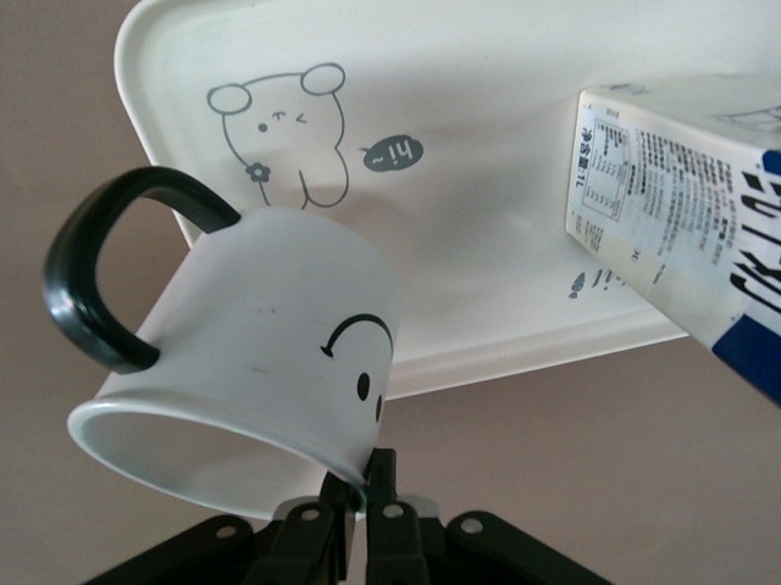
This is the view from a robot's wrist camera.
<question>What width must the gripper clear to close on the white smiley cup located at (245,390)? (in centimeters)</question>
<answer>Approx. 9.3 cm.</answer>
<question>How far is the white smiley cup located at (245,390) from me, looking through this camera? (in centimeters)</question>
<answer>Approx. 11.4 cm.</answer>
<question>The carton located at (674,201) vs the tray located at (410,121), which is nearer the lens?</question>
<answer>The carton.</answer>
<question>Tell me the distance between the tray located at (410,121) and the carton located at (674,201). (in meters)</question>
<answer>Approx. 0.114 m.</answer>
